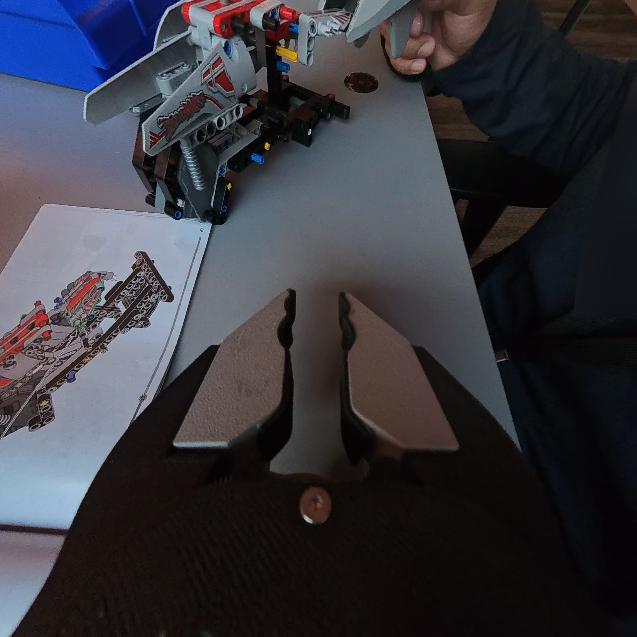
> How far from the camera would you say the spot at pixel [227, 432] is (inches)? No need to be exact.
3
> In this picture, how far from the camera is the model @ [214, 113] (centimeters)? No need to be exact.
15
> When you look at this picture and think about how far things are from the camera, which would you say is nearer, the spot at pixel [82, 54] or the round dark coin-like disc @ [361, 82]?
spot at pixel [82, 54]
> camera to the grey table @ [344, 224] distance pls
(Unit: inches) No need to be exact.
8
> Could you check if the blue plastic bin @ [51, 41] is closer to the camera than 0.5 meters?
Yes
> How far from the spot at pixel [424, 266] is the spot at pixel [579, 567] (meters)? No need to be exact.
0.22
